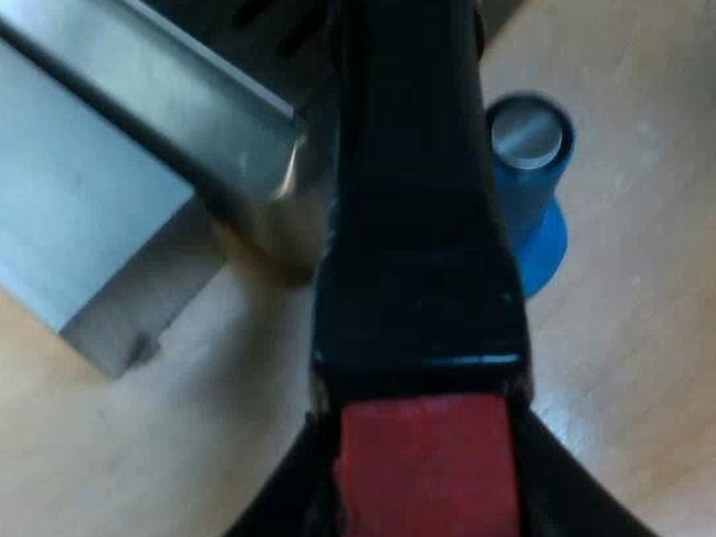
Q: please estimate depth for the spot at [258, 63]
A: 222 millimeters
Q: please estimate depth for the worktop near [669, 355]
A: 251 millimeters
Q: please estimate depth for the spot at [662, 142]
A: 279 millimeters
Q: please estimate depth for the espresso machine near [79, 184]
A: 216 millimeters
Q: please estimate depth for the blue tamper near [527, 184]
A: 200 millimeters
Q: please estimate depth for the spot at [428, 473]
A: 88 millimeters
